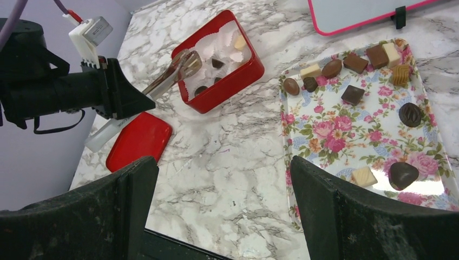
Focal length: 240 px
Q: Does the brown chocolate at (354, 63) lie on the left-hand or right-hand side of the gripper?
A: Right
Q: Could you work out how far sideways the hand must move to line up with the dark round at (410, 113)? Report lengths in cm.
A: 26.2 cm right
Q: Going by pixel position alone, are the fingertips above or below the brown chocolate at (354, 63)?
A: Below
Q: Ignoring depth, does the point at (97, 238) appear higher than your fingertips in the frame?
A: No
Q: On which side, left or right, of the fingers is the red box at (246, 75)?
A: Right
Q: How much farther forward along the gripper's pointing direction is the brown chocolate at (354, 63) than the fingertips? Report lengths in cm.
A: 25.9 cm
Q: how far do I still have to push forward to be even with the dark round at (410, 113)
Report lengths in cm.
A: 15.1 cm
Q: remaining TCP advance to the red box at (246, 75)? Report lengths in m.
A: 0.318 m
